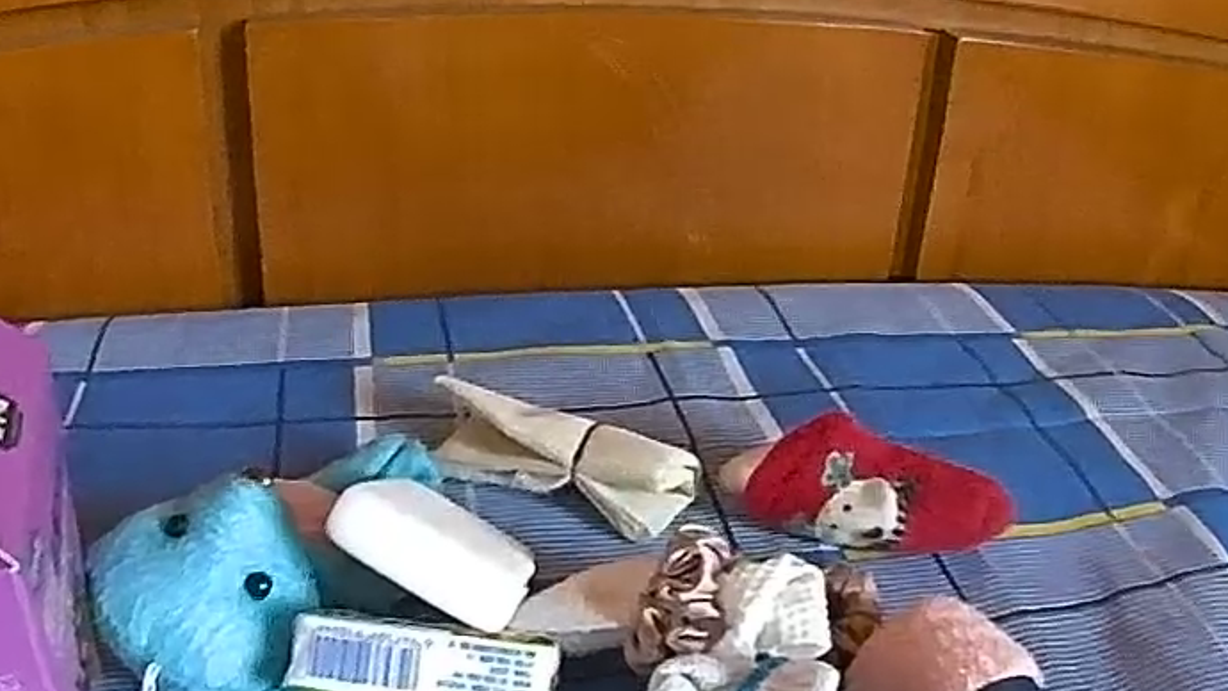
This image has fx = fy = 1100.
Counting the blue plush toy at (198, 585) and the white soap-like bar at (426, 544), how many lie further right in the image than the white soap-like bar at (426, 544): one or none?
none

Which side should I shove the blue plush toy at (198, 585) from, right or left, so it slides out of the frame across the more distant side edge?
left

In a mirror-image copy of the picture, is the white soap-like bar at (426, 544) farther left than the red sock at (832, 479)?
no

